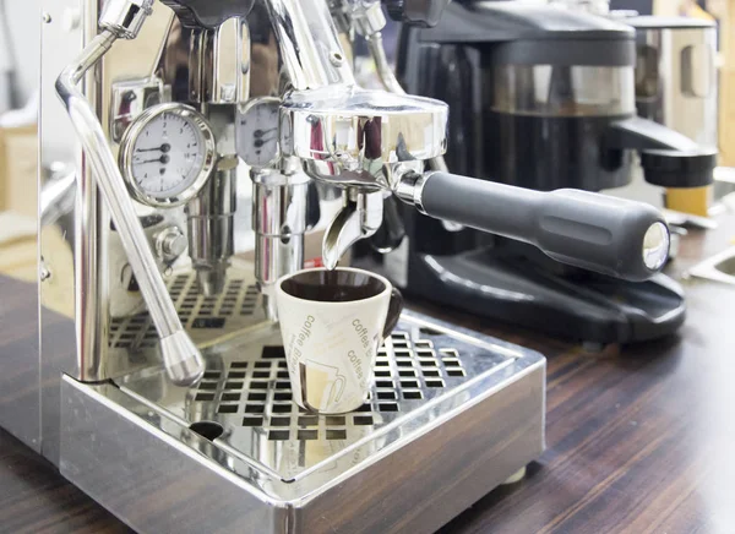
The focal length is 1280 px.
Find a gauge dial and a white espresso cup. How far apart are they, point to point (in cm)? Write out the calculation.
Gauge dial: at (167, 154), depth ≈ 65.2 cm
White espresso cup: at (335, 333), depth ≈ 61.0 cm
Difference across the image ≈ 12.4 cm
Depth difference = 65.2 − 61.0 = 4.2 cm
Distance = √(difference across the image² + depth difference²) = √(12.4² + 4.2²) = 13.1 cm
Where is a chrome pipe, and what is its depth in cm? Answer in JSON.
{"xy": [125, 216], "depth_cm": 56.7}
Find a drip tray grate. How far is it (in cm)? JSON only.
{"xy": [303, 432], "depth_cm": 61.4}
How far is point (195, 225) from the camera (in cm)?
69.2
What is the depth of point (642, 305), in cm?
86.2
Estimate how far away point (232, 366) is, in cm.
69.2
